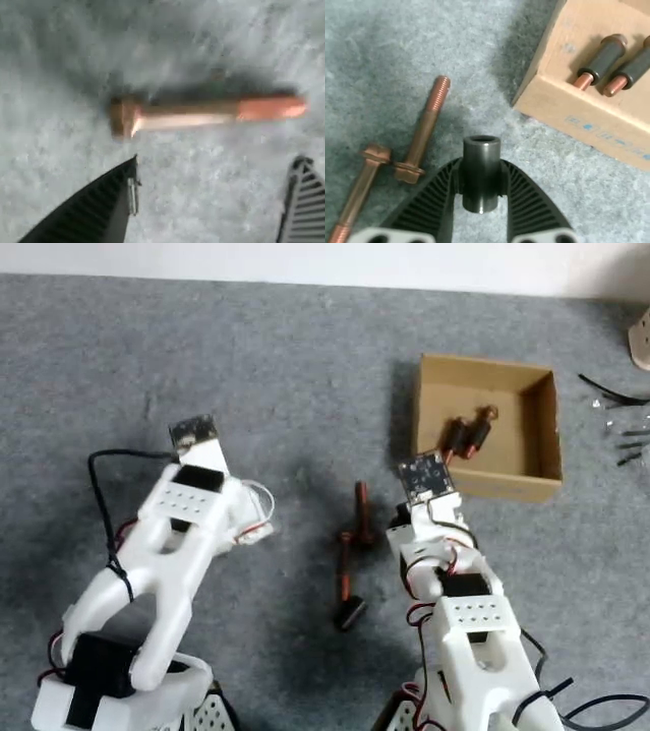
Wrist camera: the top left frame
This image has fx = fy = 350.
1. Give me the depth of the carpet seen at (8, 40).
about 127 mm
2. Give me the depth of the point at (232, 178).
about 149 mm
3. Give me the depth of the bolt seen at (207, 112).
about 138 mm
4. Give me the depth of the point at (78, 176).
about 146 mm
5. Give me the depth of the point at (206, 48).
about 130 mm
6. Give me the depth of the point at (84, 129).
about 139 mm
